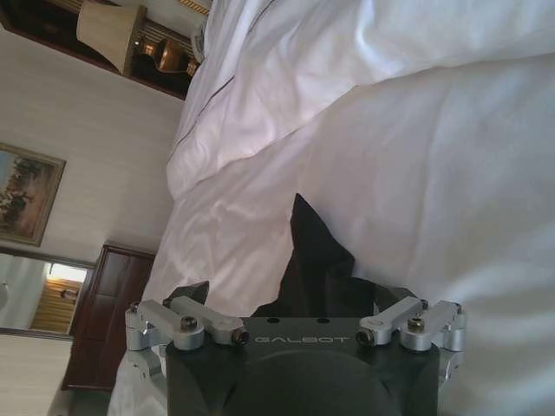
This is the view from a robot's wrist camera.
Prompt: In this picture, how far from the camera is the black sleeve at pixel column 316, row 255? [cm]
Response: Estimated at 29.4 centimeters.

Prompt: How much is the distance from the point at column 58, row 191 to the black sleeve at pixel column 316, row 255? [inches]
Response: They're about 133.0 inches apart.

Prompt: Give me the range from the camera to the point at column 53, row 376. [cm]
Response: Depth: 298.1 centimeters.

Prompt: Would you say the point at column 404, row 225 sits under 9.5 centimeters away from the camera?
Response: No.

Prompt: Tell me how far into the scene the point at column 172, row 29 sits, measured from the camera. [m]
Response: Maybe 2.289 meters.

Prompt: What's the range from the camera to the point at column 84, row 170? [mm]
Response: 3115 millimeters.

